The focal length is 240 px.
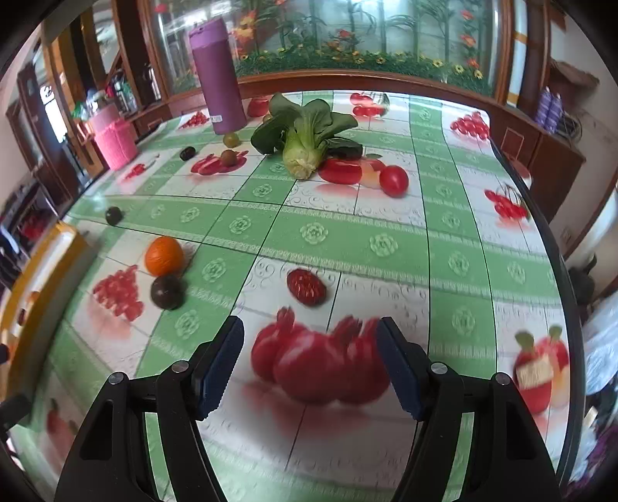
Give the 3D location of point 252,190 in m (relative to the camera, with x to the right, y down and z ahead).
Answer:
(-0.058, -0.071, 0.241)

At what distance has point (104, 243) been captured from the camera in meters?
0.222

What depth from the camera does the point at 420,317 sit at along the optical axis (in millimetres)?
143

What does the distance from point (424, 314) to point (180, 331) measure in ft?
0.565

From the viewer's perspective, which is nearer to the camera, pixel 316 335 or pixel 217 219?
pixel 316 335

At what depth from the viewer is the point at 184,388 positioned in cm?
6.4

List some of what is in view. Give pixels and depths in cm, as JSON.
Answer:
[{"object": "red tomato", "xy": [393, 180], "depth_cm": 20.5}, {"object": "bok choy", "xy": [309, 135], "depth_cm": 23.3}]

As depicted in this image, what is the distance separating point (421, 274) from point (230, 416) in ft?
0.538

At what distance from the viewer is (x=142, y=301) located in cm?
16.7

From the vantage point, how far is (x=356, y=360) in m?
0.132

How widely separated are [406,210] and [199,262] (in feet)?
0.627

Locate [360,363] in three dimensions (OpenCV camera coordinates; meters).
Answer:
(0.032, 0.064, 0.131)

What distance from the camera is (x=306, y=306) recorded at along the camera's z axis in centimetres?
15.7

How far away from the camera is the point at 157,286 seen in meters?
0.149

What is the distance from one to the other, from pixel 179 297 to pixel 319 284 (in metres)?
0.106

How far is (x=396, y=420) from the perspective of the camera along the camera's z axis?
0.348 feet

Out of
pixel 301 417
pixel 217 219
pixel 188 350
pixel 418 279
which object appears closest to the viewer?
pixel 301 417

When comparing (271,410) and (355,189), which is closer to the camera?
(271,410)
